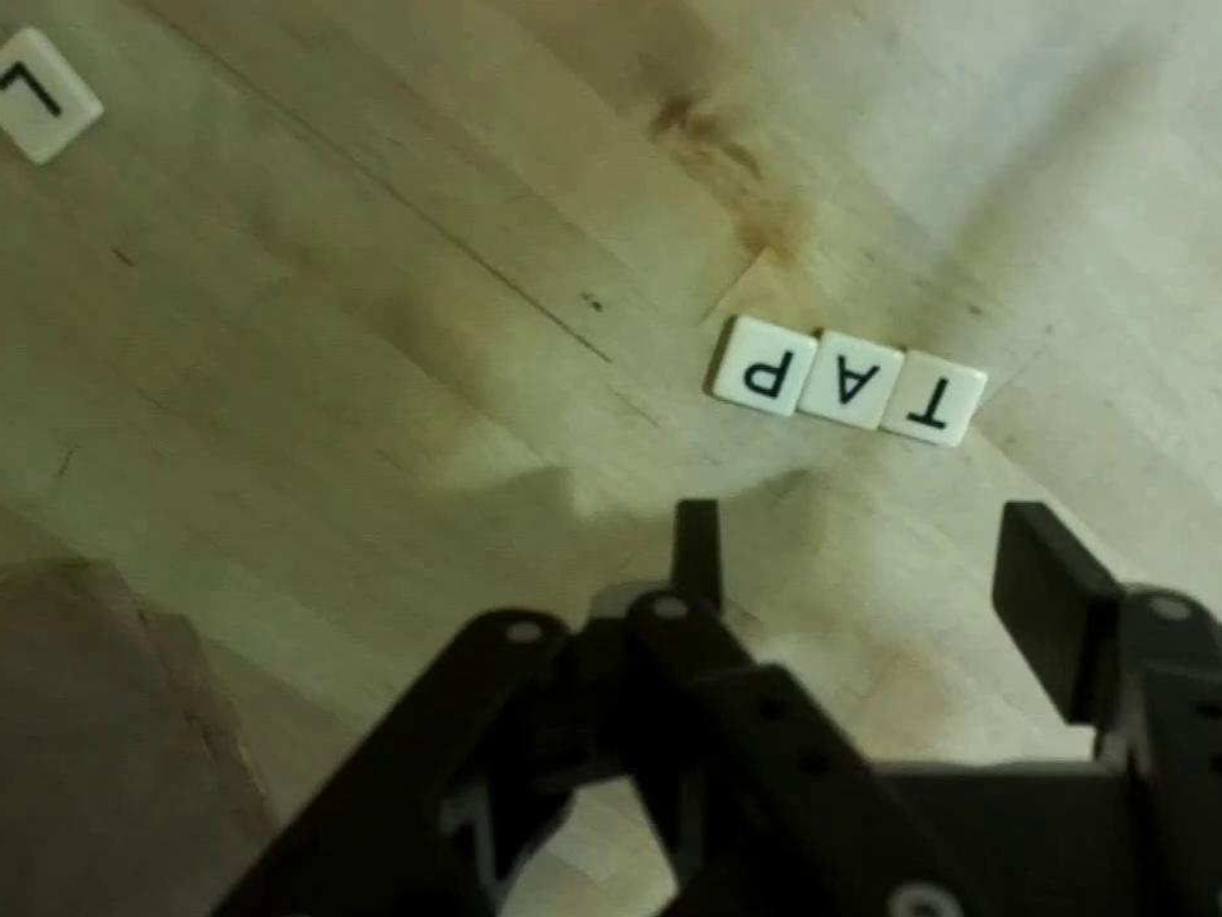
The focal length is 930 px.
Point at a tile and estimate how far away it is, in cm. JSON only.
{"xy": [24, 84], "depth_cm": 18.5}
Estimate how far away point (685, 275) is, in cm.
20.0
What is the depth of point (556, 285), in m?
0.201
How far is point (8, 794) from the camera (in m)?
0.251
